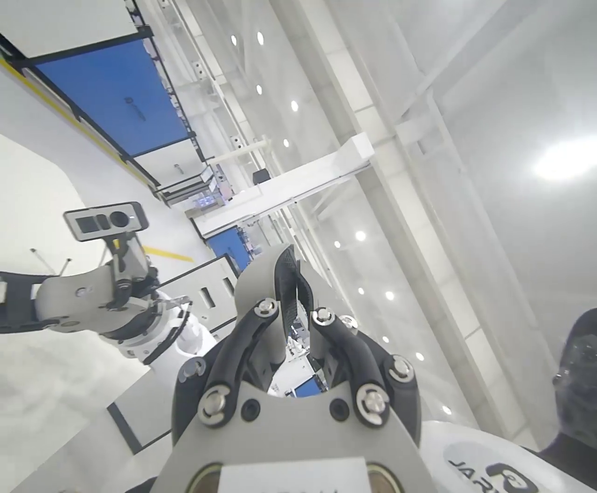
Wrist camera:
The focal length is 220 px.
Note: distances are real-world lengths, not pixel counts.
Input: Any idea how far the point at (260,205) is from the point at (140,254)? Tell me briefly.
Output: 2.78 m
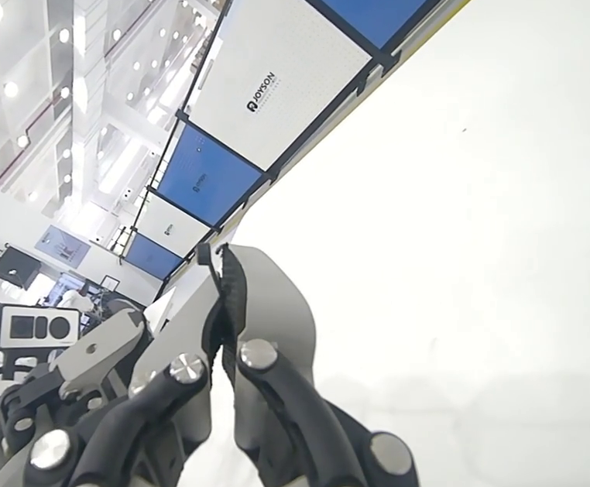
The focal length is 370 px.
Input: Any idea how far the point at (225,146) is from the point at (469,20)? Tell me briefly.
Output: 3.21 m
